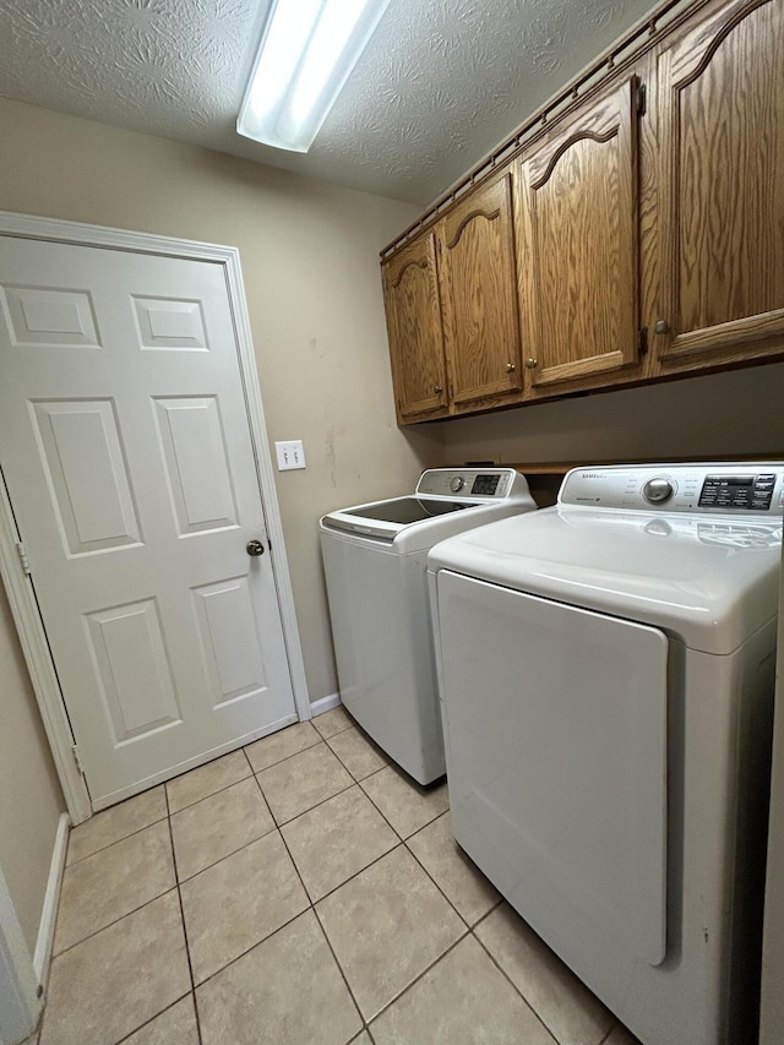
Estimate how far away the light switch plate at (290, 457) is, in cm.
182.8
